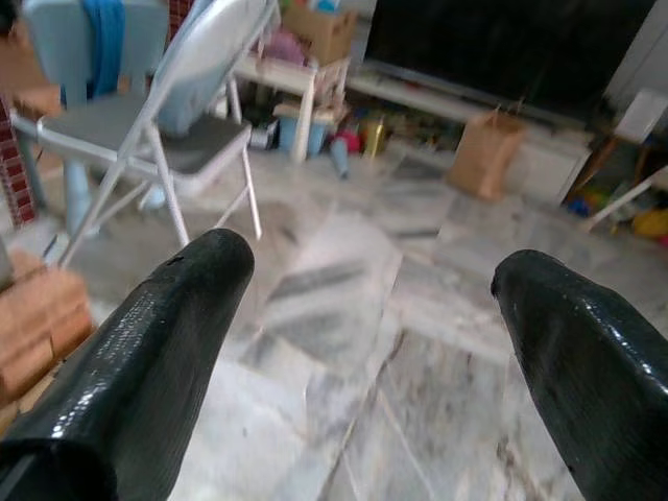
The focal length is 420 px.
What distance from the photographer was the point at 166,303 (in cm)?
6.8

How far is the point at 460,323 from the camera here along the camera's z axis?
129.3 centimetres

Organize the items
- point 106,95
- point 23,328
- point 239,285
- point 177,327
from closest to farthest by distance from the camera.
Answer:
point 177,327
point 239,285
point 23,328
point 106,95

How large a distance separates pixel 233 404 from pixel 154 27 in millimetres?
1022

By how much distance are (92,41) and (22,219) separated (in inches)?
23.42

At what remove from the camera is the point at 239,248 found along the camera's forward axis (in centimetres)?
9.9

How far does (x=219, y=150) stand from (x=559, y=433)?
1.030 metres

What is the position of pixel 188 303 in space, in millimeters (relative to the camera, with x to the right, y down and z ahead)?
(-24, 10, 72)

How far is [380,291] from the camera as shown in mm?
1339

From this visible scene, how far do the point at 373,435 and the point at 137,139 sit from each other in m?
0.803

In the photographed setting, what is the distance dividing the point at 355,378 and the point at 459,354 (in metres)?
0.331

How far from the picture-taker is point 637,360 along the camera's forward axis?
6.1 centimetres

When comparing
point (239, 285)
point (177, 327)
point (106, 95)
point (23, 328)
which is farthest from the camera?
point (106, 95)

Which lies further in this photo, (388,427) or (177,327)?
(388,427)

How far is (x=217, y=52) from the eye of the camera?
874 millimetres

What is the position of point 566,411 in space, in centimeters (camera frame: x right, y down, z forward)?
(4.1, 3.0, 7.4)

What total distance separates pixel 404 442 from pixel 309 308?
17.36 inches

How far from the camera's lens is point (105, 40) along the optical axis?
1.035 metres

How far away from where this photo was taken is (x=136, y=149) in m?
0.868

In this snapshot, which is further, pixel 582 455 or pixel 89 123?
pixel 89 123

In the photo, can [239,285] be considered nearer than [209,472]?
Yes

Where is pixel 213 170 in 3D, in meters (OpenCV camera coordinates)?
(-0.274, -0.171, 0.976)

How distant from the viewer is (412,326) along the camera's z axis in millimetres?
1242
